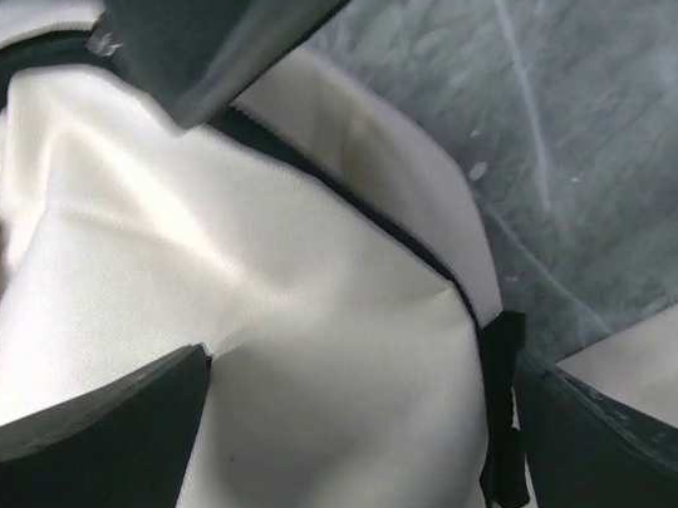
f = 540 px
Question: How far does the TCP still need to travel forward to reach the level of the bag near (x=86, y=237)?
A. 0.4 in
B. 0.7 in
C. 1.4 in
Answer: C

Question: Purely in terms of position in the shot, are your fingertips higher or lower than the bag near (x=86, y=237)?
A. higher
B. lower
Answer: B

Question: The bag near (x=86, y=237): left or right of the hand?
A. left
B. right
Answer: A

